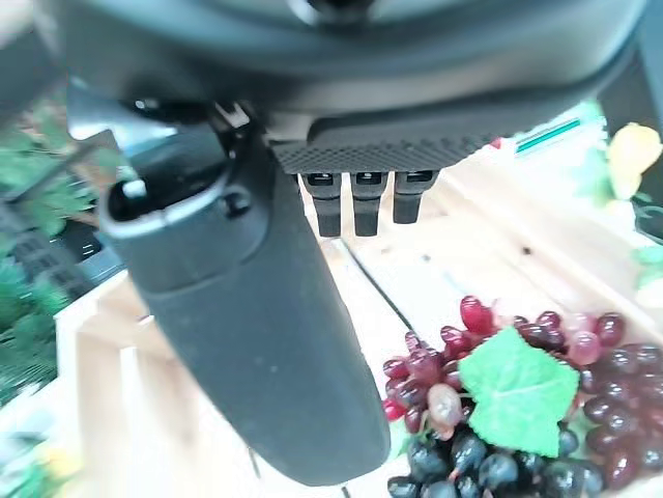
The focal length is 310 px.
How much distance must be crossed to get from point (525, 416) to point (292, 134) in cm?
23.1

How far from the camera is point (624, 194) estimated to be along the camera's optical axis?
152 mm

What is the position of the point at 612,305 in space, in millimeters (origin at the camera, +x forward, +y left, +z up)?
(197, -178, -30)

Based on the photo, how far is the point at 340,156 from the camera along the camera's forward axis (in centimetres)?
7.5

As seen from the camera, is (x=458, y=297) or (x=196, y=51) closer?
(x=196, y=51)

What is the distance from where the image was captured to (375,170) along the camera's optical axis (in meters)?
0.086

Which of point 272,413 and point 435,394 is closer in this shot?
point 272,413

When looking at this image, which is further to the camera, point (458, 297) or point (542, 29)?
point (458, 297)

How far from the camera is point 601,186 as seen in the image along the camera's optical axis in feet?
0.524

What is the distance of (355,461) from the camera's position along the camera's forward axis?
9.6 centimetres

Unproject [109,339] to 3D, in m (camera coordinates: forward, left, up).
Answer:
(0.305, 0.217, -0.080)

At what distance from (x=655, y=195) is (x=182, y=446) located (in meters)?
0.397

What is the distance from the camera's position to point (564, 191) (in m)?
0.180

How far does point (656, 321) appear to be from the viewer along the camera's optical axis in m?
0.171

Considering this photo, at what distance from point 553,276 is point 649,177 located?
105 mm

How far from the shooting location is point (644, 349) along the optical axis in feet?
0.623

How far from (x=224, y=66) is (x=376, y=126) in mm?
27

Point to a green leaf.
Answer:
(487, 372)
